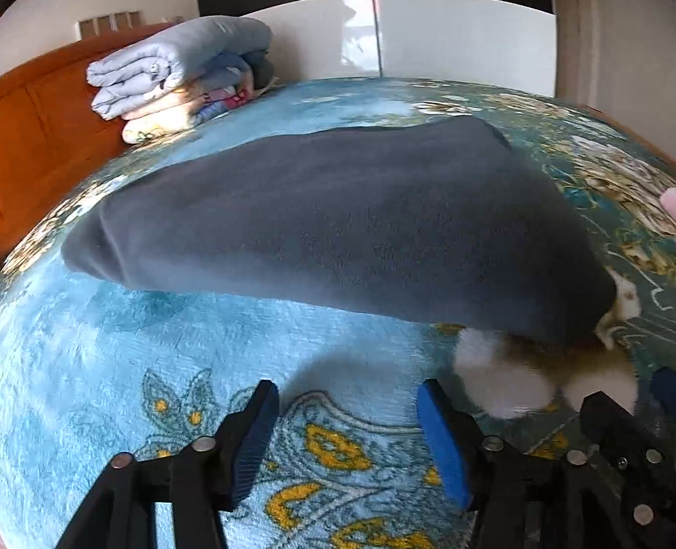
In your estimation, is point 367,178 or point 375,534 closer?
point 375,534

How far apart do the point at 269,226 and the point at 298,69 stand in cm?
179.9

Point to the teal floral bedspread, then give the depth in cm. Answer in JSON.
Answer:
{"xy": [95, 353], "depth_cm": 16.3}

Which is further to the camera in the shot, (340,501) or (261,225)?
(261,225)

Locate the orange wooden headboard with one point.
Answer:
(8, 147)

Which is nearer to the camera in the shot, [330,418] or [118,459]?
[118,459]

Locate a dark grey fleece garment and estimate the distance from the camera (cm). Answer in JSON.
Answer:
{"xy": [340, 235], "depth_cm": 12.0}

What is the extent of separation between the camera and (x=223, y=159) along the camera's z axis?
215 mm

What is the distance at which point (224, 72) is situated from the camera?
2.987 ft

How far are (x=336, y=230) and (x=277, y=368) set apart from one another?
72mm

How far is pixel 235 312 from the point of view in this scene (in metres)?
0.174

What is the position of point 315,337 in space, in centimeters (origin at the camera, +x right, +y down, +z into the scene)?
(-1.2, 3.2, 15.1)

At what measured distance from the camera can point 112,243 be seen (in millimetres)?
176

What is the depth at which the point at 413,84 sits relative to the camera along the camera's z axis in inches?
36.86

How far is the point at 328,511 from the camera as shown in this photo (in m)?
0.086

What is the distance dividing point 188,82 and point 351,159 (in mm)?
970

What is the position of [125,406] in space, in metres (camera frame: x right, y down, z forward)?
(-0.122, 0.072, 0.127)

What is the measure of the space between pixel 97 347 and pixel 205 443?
0.561 feet

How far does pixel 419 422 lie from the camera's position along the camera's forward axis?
0.110 m

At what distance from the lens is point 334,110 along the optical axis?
636 mm
